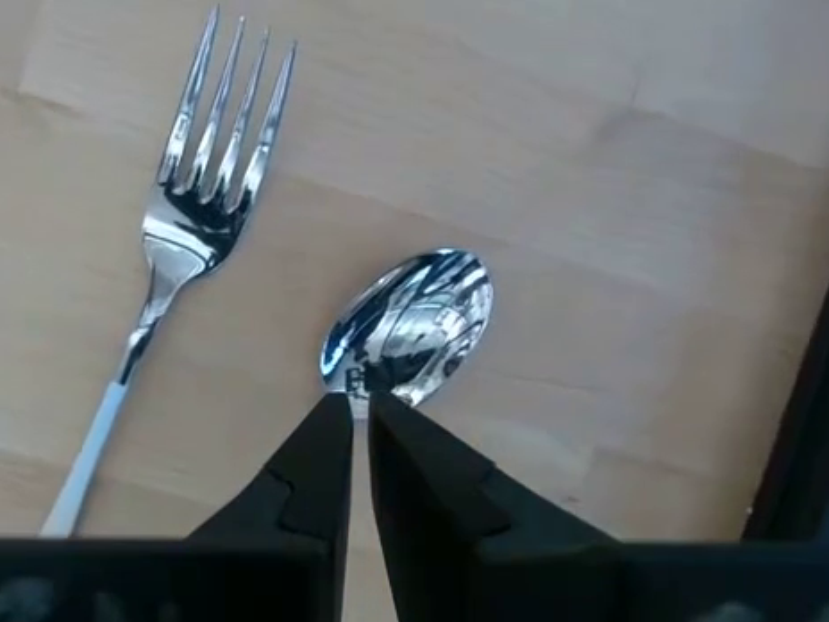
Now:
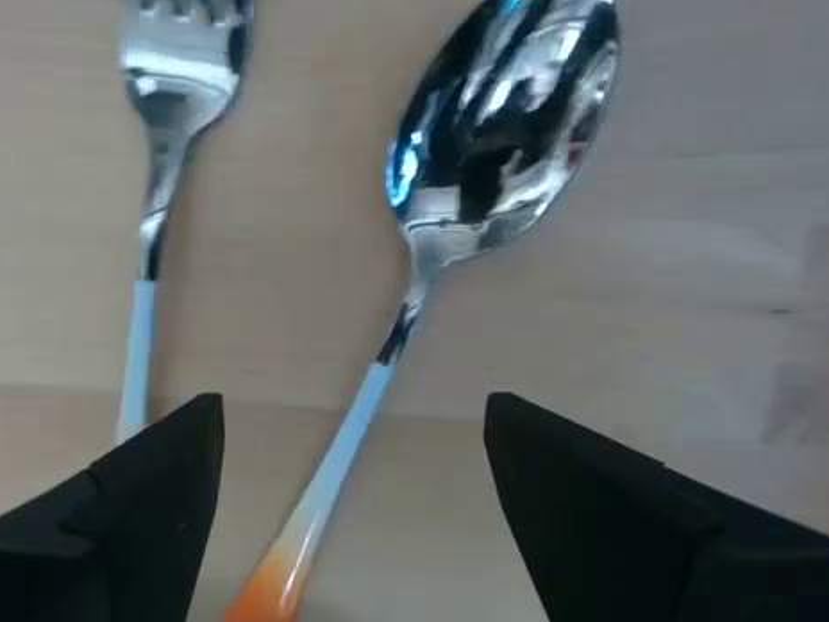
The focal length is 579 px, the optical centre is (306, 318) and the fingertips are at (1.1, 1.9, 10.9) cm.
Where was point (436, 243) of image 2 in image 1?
[351, 405]
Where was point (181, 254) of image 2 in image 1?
[149, 372]
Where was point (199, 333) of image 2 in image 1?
[149, 435]
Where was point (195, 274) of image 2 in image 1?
[156, 392]
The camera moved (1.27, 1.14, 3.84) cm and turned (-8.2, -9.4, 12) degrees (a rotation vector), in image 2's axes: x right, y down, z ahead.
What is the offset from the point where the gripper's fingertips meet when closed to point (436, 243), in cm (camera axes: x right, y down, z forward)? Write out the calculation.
Match in image 1: (351, 405)
Lens distortion: small
With the camera's turn undone = (351, 405) rotated by (8.2, 9.4, -12) degrees = (456, 302)
Parallax in y = 302 - 243 = 59 px
Pixels from centre = 302 - 318 = -16 px
Depth = (focal length * move down - pixels from centre * move ahead) / parallax = (579 * 1.14 - (-16) * 3.84) / 59 = (660.06 - (-61.44)) / 59 = 721.5 / 59 = 12.2 cm
Right of the camera = (x - centre x) * depth / focal length = (436 - 306) * 12.2 / 579 = 2.7 cm
Down from the camera = (y - centre y) * depth / focal length = (243 - 318) * 12.2 / 579 = -1.6 cm
From the fingertips = (right, down, depth) - fingertips = (2.7, -1.6, 12.2) - (1.1, 1.9, 10.9) = (1.6, -3.5, 1.3) cm
Between the fingers? no
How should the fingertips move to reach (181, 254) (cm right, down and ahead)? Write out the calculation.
Match in image 1: (149, 372)
Lens distortion: small
With the camera's turn undone = (149, 372) rotated by (8.2, 9.4, -12) degrees = (253, 310)
Parallax in x = 253 - 181 = 72 px
Pixels from centre = 253 - 306 = -53 px
Depth = (focal length * move right - pixels from centre * move ahead) / parallax = (579 * 1.27 - (-53) * 3.84) / 72 = (735.33 - (-203.52)) / 72 = 938.85 / 72 = 13.0 cm
Right of the camera = (x - centre x) * depth / focal length = (181 - 306) * 13.0 / 579 = -2.8 cm
Down from the camera = (y - centre y) * depth / focal length = (254 - 318) * 13.0 / 579 = -1.4 cm
From the fingertips = (right, down, depth) - fingertips = (-2.8, -1.4, 13.0) - (1.1, 1.9, 10.9) = (-3.9, -3.3, 2.1) cm
Between the fingers? no
